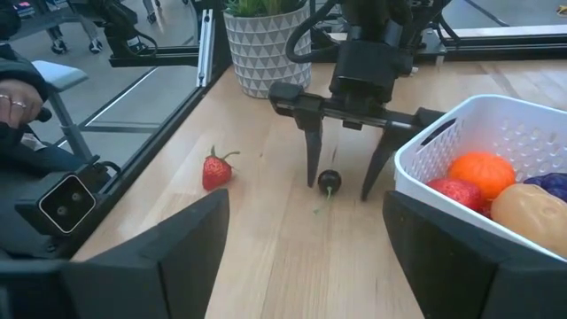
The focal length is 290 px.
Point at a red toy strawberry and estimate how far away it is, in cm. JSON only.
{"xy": [217, 168], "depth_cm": 30.7}
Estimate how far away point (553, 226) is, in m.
0.182
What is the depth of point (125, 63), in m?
0.672
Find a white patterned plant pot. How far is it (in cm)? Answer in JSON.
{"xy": [259, 35], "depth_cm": 40.8}
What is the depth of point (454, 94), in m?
0.432
